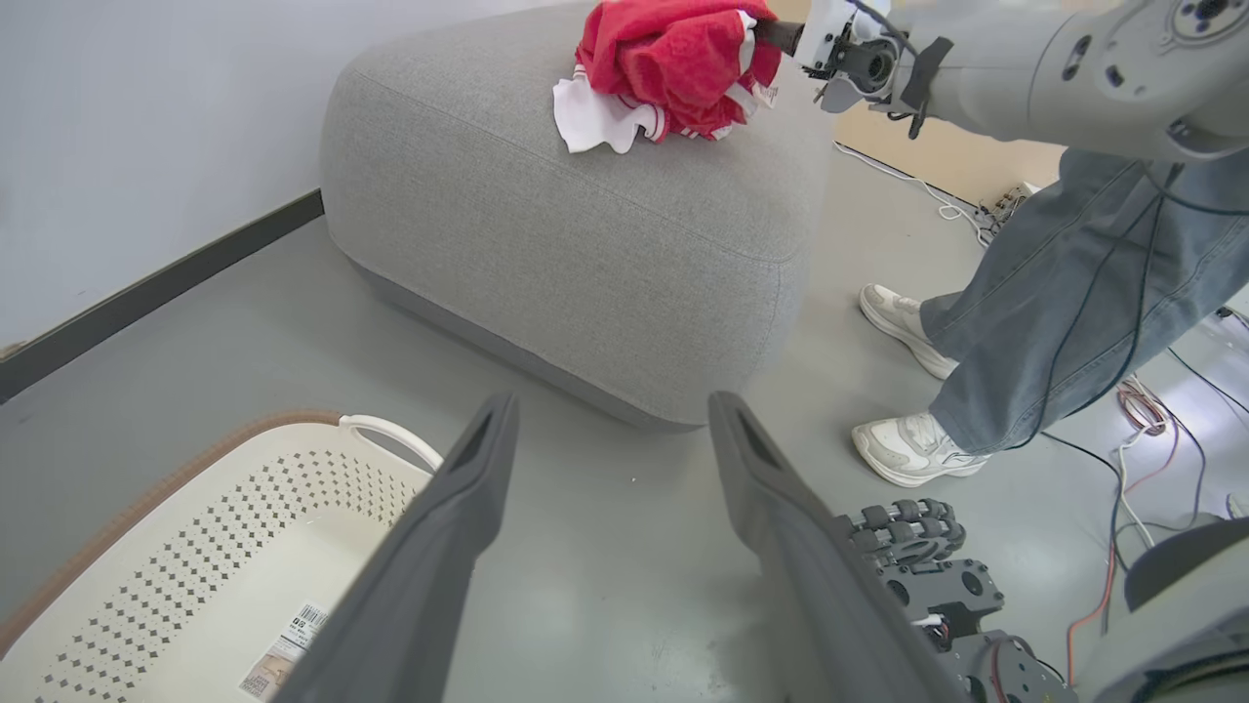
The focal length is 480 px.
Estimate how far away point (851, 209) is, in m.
1.343
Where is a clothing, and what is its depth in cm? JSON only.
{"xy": [1003, 348], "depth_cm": 63.5}
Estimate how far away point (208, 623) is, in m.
0.392
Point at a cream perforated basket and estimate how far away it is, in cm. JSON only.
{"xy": [245, 543], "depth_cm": 41.7}
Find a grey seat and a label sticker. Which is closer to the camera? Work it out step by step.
Grey seat: pixel (609, 265), depth ≈ 46.6 cm
Label sticker: pixel (270, 670), depth ≈ 38.7 cm
Comparison: 38.7 < 46.6
Closer to the camera: label sticker
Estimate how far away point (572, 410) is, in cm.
67.3
